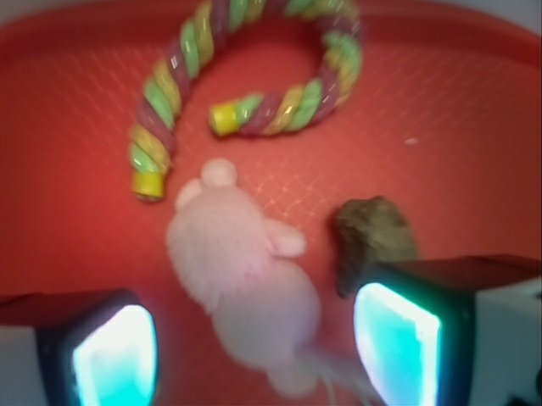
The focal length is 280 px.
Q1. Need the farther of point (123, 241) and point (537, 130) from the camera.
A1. point (537, 130)

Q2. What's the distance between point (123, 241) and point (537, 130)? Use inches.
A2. 8.8

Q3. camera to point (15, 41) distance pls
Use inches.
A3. 4.9

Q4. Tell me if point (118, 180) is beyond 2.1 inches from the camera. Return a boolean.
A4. True

